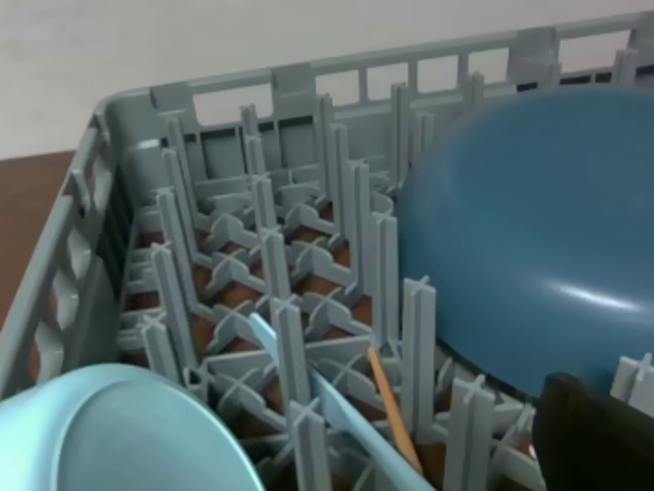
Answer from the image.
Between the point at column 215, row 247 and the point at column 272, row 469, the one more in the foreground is the point at column 272, row 469.
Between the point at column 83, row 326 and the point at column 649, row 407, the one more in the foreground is the point at column 649, row 407.
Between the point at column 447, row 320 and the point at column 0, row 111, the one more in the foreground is the point at column 447, row 320.
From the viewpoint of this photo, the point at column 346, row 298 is 0.36 meters away.
